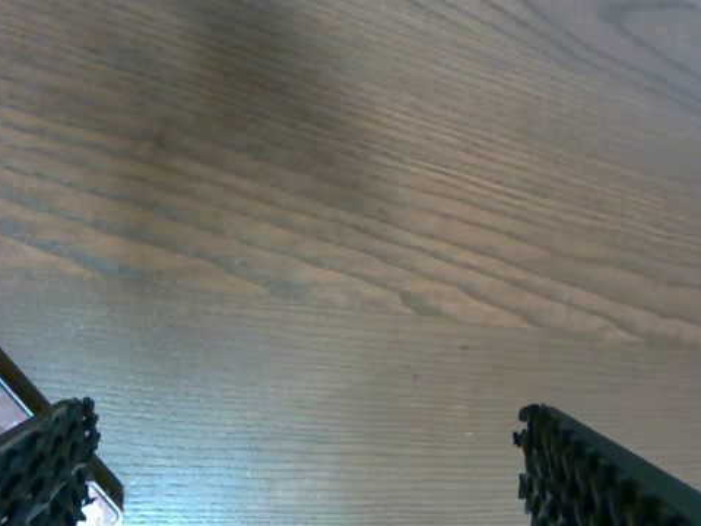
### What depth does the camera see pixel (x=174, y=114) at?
Around 24 centimetres.

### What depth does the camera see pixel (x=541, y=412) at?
Around 9 centimetres.

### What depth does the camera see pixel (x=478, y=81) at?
Around 32 centimetres.

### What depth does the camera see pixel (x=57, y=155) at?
Around 21 centimetres.

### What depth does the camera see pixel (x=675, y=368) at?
Around 38 centimetres.

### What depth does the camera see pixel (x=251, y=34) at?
Around 26 centimetres.

